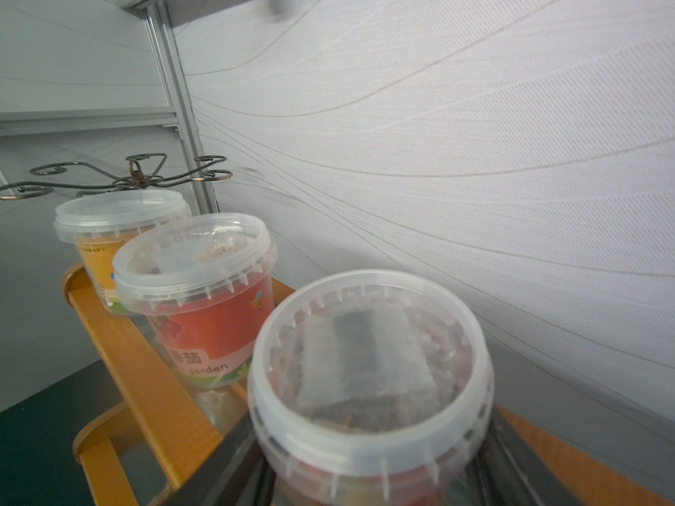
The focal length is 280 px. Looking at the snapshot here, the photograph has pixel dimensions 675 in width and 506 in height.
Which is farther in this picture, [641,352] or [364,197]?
[364,197]

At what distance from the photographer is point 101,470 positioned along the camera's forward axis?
26.9 centimetres

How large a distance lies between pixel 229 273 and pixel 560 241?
0.305m

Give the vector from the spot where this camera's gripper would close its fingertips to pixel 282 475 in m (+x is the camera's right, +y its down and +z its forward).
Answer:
(-0.023, 0.001, -0.025)

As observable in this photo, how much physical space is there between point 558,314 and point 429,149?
228 millimetres

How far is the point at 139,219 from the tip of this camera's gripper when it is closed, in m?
0.188

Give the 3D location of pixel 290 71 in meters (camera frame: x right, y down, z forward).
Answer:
(-0.072, -0.266, 0.447)

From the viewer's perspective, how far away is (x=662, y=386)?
0.807 feet

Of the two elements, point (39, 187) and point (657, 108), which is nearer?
point (657, 108)

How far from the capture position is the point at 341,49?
1.206 ft

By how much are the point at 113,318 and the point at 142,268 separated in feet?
0.322

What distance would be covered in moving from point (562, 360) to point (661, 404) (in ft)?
0.278

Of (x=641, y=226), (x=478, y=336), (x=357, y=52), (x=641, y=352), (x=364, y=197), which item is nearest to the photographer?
(x=478, y=336)

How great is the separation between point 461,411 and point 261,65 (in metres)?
0.565

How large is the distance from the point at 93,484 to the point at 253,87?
21.11 inches

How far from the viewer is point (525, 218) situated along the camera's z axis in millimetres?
282

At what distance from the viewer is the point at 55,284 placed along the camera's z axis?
0.560 metres

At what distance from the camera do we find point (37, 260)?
536mm

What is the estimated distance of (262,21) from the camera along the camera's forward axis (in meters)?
0.451

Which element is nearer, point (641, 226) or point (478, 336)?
point (478, 336)

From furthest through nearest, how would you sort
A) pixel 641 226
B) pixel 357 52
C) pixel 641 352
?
pixel 357 52
pixel 641 352
pixel 641 226

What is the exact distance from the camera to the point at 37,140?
0.507 metres

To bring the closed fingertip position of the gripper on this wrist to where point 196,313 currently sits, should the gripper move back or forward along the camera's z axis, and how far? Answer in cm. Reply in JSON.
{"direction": "forward", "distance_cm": 4.6}

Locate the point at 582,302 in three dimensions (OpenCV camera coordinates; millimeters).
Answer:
(256, 49, 271)

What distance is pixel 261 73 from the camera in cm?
49.9

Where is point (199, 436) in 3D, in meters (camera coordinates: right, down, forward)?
(-0.062, 0.078, 0.139)

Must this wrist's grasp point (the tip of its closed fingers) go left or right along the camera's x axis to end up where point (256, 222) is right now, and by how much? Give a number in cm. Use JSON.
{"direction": "left", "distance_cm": 5.9}
